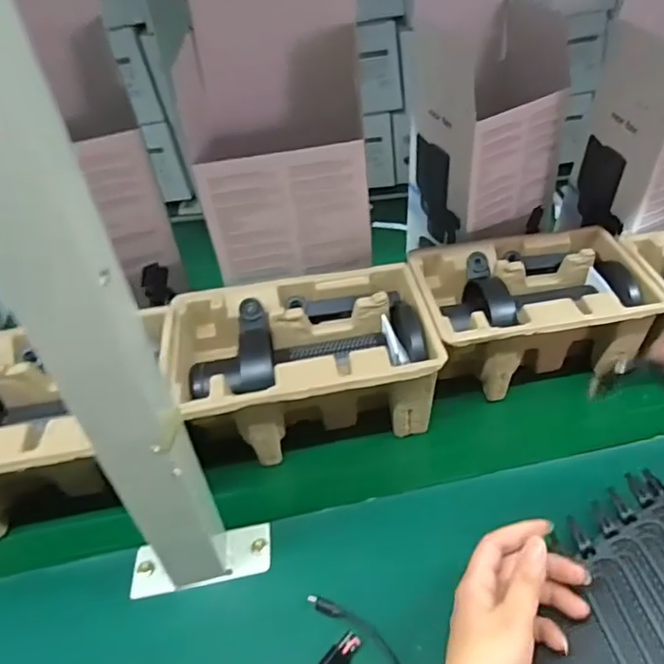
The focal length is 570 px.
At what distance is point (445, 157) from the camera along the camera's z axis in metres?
0.591

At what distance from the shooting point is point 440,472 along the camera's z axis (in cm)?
57.3

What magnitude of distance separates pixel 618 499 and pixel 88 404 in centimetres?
38.7

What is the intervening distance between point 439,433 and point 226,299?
0.247 meters

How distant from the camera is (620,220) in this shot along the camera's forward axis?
580 millimetres

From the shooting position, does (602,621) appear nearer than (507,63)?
Yes

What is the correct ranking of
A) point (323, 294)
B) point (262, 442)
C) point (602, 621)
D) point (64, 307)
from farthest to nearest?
point (323, 294) > point (262, 442) > point (602, 621) > point (64, 307)

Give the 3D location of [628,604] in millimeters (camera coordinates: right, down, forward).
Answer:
(210, 192, 378)

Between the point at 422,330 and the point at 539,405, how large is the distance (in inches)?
7.09

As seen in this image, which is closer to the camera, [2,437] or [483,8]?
[2,437]

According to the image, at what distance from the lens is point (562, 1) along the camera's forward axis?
71.7 cm

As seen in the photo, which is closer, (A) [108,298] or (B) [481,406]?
(A) [108,298]

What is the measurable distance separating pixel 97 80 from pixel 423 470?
505mm

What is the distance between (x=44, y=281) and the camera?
27.0 centimetres

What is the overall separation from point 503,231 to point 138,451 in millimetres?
477

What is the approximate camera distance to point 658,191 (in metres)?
0.542

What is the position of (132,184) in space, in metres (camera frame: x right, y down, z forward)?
(-0.182, -0.141, 0.565)

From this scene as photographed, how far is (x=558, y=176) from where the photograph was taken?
64.4cm

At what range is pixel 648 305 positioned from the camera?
0.495m

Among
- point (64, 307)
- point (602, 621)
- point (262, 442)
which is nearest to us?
point (64, 307)

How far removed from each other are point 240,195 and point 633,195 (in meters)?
0.399

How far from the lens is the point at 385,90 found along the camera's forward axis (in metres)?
0.778

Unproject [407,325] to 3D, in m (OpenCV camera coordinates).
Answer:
(0.071, -0.007, 0.510)
